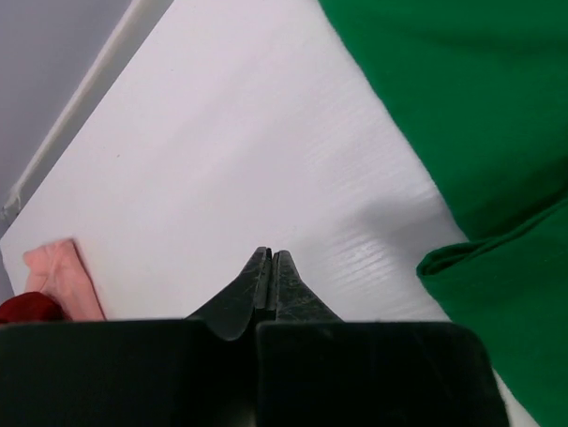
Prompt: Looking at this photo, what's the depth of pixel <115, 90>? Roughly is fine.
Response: 285 millimetres

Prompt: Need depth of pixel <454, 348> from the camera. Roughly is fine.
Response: 32 millimetres

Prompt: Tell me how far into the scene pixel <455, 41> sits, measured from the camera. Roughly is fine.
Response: 139 millimetres

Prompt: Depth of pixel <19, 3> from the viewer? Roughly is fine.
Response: 247 millimetres

